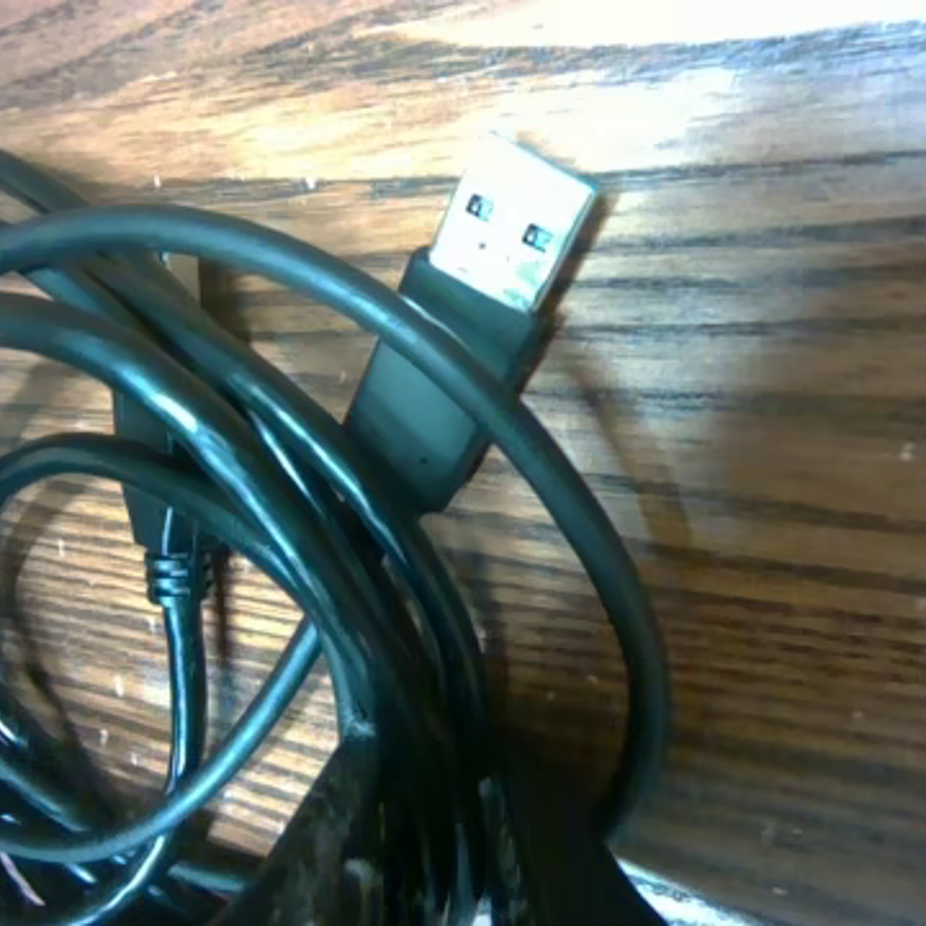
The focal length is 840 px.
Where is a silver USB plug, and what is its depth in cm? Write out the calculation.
Position in the image: (520, 201)
Edge pixels: (478, 288), (543, 159)
Size in the image = √((543 - 478)² + (288 - 159)²) = 144 px
Physical size ≈ 1.4 cm
Distance = focal length × physical size / size in the image = 840 × 1.4 / 144 = 8.2 cm
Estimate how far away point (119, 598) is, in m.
0.123
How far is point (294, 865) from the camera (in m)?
0.062
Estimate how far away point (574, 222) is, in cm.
7.9
